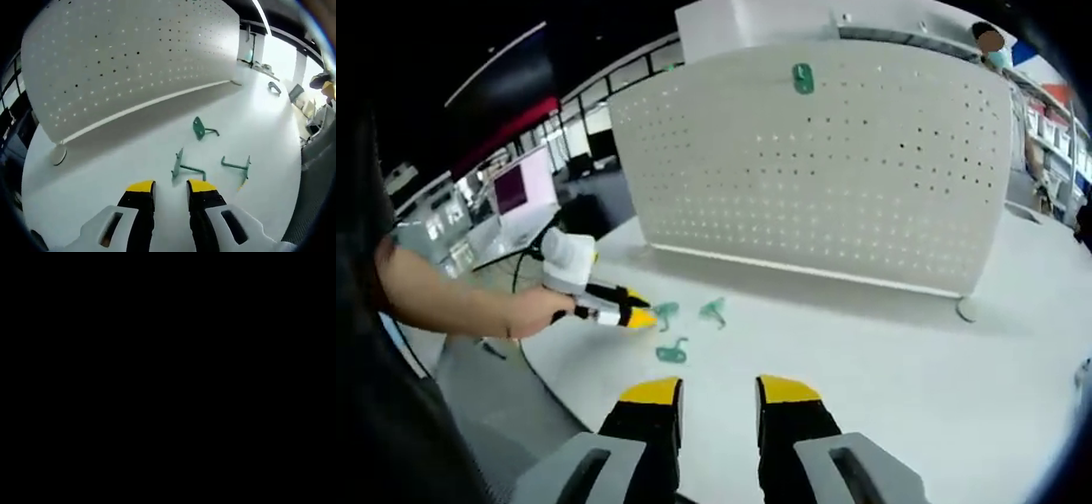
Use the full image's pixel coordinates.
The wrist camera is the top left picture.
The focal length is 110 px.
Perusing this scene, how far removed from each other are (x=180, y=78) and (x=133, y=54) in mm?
143

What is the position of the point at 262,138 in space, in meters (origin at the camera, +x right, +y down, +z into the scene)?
(0.194, 0.022, 0.172)

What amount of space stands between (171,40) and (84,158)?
0.294 meters

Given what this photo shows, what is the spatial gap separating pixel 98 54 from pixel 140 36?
85 mm

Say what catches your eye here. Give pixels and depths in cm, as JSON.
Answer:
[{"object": "white table", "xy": [106, 157], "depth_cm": 14.9}]

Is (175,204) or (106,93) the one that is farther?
(106,93)

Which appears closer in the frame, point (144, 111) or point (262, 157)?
point (262, 157)

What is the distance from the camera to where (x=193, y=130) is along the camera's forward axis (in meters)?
0.195

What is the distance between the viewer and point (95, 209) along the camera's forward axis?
8.8 cm

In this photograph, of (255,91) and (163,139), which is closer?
(163,139)

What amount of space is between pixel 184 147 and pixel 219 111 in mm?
138

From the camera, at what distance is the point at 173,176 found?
0.131 metres

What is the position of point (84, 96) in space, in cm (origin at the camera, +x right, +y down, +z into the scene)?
(-15.8, -5.9, 15.7)

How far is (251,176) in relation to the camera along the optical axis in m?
0.119

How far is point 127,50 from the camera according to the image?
0.160 meters

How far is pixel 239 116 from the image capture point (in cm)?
22.9

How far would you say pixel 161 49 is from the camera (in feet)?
0.645

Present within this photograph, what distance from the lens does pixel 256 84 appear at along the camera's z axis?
0.491m
